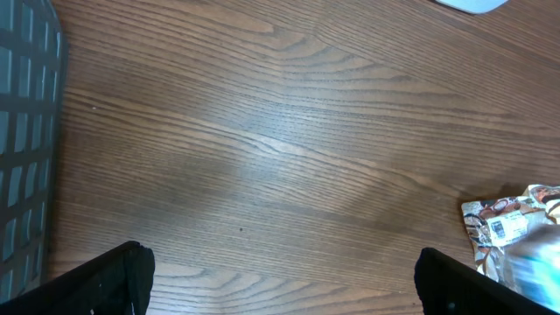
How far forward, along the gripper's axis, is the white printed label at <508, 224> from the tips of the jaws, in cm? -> Approx. 23.0 centimeters
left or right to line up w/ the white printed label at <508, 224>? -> Right
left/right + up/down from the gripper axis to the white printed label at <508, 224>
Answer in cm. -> 30.5 centimeters to the right and 17.4 centimeters down
